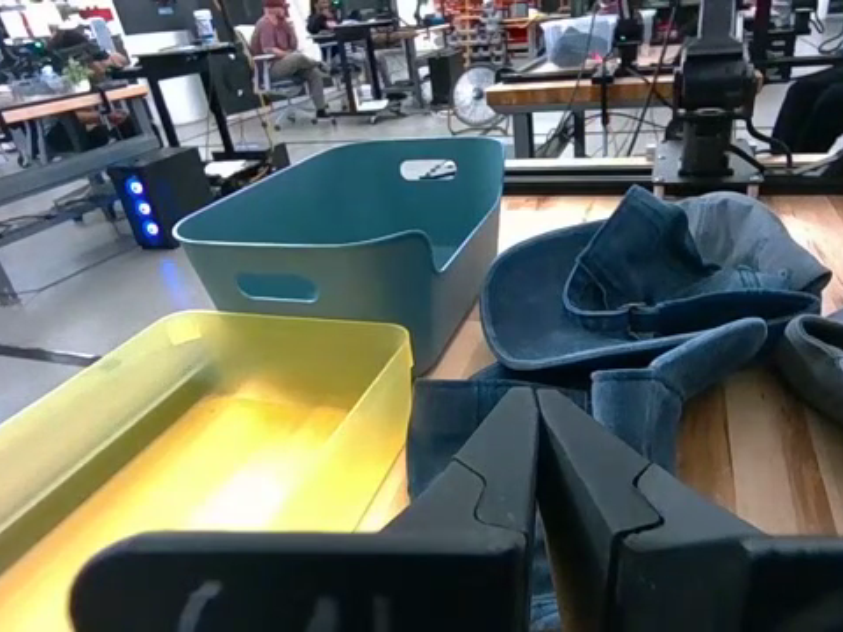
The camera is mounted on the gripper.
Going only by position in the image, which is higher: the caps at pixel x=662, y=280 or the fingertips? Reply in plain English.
The caps at pixel x=662, y=280 is higher in the image.
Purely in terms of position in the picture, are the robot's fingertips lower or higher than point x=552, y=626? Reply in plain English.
In the picture, the robot's fingertips appear higher than point x=552, y=626.
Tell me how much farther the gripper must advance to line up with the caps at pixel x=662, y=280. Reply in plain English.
Roughly 33.7 centimetres.
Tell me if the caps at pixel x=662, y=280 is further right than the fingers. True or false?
True
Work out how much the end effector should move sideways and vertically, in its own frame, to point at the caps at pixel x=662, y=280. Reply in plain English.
It's 12.5 centimetres right and 6.7 centimetres down.
